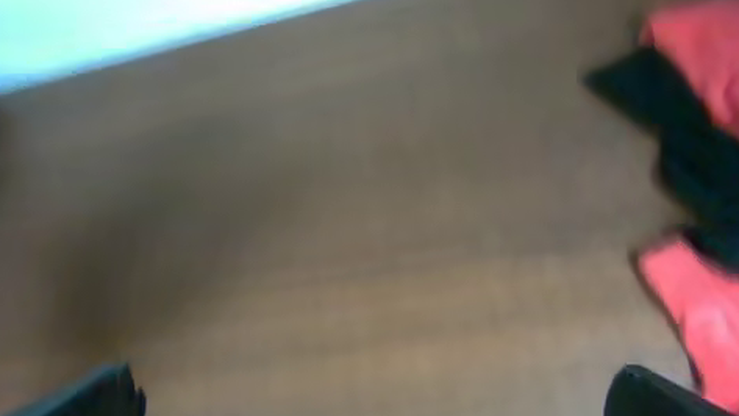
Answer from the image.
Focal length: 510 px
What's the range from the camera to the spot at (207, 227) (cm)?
Roughly 57 cm.

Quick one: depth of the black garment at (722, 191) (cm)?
Close to 45 cm.

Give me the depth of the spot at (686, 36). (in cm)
Roughly 52 cm from the viewpoint.

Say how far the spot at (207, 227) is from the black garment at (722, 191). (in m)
Around 0.51 m, point to point.

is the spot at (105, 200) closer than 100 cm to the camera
yes

